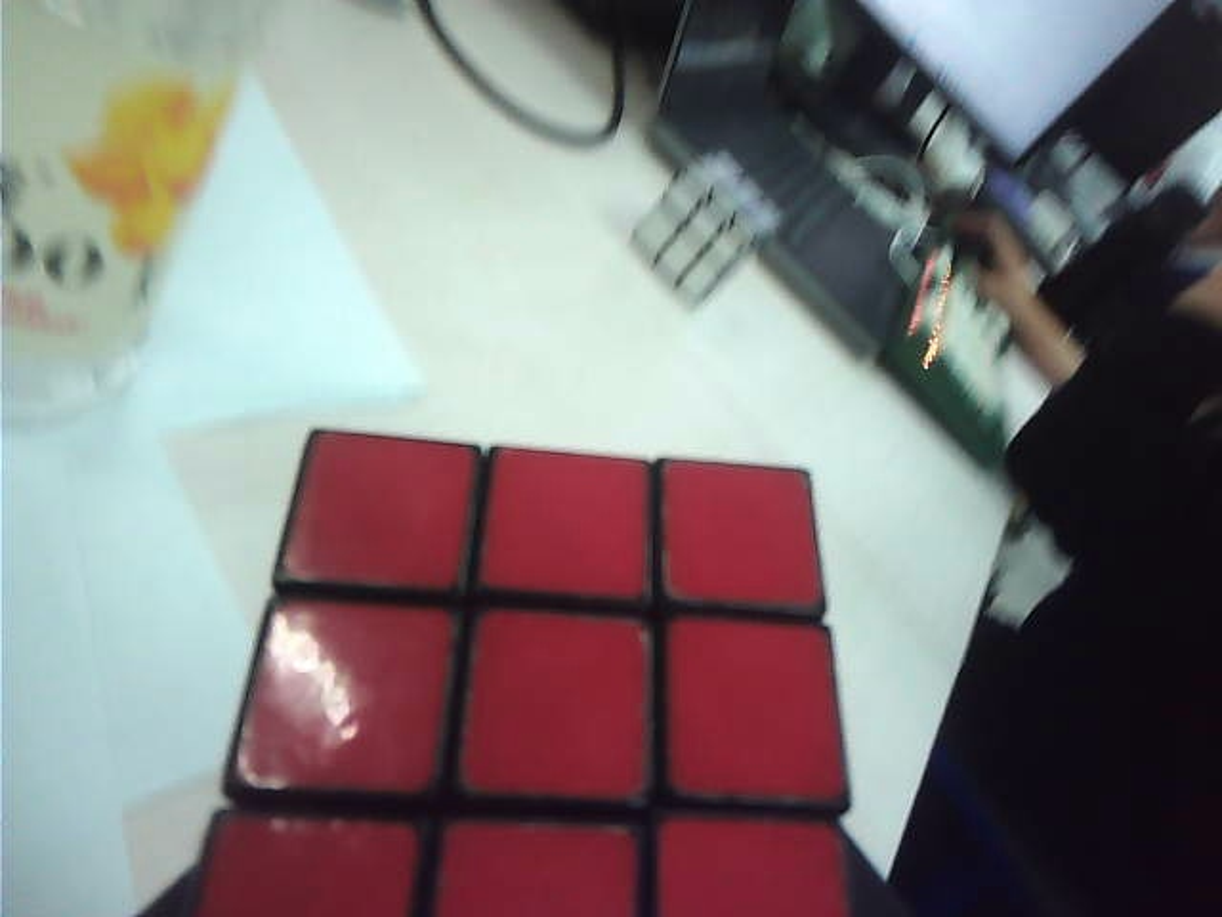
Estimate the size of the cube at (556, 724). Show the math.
Real size ≈ 1.7 cm
Edges: (553, 797), (563, 614)
Size in pixels = √((563 − 553)² + (797 − 614)²) = 183 px
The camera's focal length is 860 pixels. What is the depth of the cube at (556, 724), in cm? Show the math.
Depth = focal length × real size ÷ size in pixels = 860 × 1.7 ÷ 183 = 8.0 cm
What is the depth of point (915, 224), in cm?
99.5
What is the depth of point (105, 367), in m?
0.222
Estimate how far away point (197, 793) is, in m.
0.192
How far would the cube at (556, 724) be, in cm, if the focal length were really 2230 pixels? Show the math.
Depth = focal length × real size ÷ size in pixels = 2230 × 1.7 ÷ 183 = 20.7 cm
